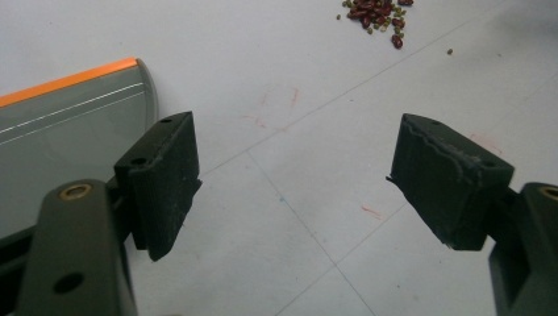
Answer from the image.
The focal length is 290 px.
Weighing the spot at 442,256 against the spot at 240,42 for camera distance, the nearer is the spot at 442,256.
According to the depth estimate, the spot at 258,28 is 26.0 centimetres from the camera.
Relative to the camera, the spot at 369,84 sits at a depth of 23.5 centimetres.
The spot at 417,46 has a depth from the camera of 26.4 centimetres.
